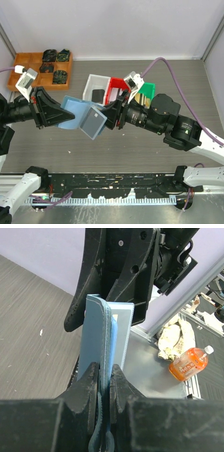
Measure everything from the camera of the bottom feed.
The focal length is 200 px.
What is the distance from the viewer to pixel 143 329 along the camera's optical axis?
3.331ft

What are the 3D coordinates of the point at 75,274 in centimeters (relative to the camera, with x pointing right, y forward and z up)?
(-15.5, 85.7, 27.8)

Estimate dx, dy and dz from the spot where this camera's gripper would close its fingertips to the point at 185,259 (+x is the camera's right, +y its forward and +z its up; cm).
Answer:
(12.3, 17.2, 14.6)

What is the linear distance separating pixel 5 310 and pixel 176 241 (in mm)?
600

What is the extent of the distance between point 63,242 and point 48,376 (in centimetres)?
51.7

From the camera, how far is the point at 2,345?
1.921 ft

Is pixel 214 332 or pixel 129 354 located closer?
pixel 129 354

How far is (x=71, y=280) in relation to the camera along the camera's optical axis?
878 mm

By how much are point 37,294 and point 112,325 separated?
75.1 cm

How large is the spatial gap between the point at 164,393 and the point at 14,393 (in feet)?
1.847

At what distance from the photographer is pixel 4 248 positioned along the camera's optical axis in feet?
2.677

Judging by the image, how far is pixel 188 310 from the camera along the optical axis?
4.683 ft

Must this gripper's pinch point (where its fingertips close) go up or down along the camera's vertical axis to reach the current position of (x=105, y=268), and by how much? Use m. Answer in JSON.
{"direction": "up", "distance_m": 0.103}

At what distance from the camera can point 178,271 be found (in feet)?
1.083

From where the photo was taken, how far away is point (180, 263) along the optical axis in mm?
321

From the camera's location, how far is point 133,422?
0.032 meters

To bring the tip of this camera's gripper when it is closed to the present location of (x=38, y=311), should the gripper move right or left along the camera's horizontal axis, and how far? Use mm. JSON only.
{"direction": "left", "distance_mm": 265}

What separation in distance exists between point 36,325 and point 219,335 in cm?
128.4

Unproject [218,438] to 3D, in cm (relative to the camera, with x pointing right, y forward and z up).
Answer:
(1.6, 3.1, -1.5)

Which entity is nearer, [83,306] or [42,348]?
[83,306]

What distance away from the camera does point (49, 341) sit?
68.7cm

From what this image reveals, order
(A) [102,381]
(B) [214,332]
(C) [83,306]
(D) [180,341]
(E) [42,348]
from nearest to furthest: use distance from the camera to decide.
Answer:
(A) [102,381]
(C) [83,306]
(E) [42,348]
(D) [180,341]
(B) [214,332]

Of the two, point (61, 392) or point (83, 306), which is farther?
point (61, 392)

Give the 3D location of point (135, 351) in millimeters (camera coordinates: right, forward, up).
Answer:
(103, 894, -51)

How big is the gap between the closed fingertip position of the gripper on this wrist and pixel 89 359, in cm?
1.2

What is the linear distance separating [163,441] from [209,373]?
10.464ft

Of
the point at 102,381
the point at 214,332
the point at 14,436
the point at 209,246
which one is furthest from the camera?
the point at 214,332
